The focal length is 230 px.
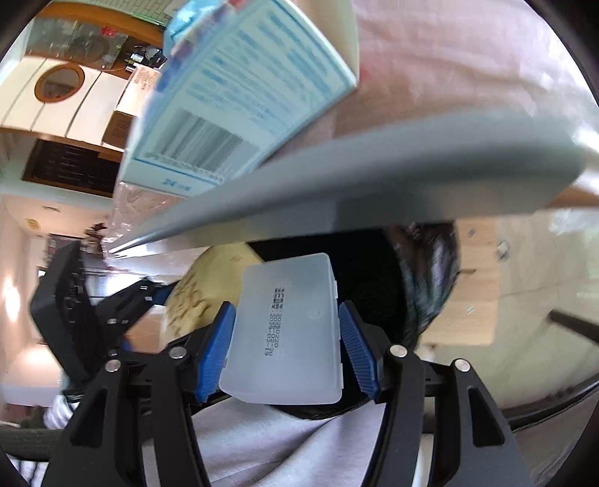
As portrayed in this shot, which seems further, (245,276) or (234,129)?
(245,276)

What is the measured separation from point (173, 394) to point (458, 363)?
97 millimetres

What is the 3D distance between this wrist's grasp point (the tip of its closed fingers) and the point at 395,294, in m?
0.094

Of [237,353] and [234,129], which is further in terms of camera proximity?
[237,353]

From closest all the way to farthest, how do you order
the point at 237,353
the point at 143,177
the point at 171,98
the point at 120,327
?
the point at 171,98 → the point at 143,177 → the point at 237,353 → the point at 120,327

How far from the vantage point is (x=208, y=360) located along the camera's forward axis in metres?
0.075

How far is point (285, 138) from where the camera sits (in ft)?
0.276

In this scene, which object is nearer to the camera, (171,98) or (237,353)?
(171,98)

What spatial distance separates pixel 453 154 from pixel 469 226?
1.235 ft

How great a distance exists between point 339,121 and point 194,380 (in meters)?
0.101

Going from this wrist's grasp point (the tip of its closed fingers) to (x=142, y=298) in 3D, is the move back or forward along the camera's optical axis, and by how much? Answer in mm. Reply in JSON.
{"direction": "forward", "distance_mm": 60}

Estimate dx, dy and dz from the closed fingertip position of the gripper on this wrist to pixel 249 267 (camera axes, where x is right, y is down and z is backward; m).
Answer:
(-0.025, -0.027, -0.011)

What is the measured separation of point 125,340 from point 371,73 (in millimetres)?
242

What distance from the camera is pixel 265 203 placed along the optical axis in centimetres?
6.7

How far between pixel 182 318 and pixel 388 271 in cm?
16.7

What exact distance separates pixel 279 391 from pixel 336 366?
2.8cm

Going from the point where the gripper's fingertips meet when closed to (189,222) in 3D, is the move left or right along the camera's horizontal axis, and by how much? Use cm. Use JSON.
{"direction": "left", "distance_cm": 4.5}

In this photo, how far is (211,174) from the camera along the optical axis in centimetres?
8.9

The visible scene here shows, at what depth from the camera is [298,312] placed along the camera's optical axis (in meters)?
0.113

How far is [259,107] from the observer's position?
0.222 feet

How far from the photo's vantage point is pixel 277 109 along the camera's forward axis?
0.071m

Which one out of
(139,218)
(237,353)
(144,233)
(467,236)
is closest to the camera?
(237,353)

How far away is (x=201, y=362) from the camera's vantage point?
2.80 inches

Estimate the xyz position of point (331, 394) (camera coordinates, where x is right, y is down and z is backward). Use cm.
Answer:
(1.9, 6.2, -8.7)

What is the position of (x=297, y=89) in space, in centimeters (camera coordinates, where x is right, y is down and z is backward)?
(0.3, -5.6, -6.5)

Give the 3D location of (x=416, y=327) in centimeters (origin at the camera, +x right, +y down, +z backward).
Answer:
(10.1, 5.9, -15.6)

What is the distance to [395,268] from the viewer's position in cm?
16.8
